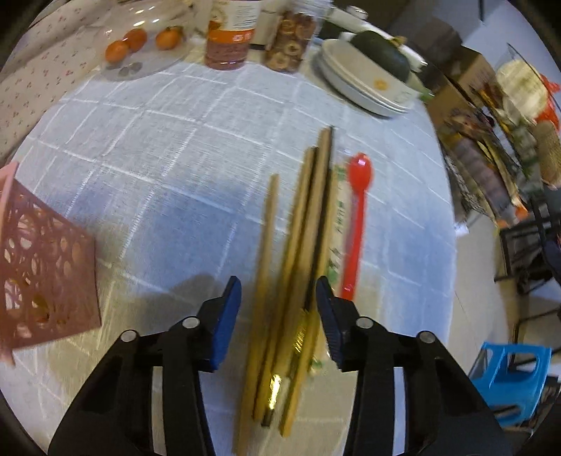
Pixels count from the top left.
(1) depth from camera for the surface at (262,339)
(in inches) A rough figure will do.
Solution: The surface at (262,339) sits 5 in from the camera.
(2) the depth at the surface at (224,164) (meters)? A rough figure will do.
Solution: The surface at (224,164) has a depth from the camera of 0.17 m.
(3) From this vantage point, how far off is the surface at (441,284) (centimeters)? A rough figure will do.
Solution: The surface at (441,284) appears at a camera distance of 21 cm.
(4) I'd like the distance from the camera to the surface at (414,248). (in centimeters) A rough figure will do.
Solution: In camera coordinates, the surface at (414,248) has a depth of 21 cm.
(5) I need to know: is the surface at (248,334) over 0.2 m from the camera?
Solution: No
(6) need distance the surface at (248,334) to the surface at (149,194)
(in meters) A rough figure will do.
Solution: Taking depth into account, the surface at (248,334) and the surface at (149,194) are 0.13 m apart.
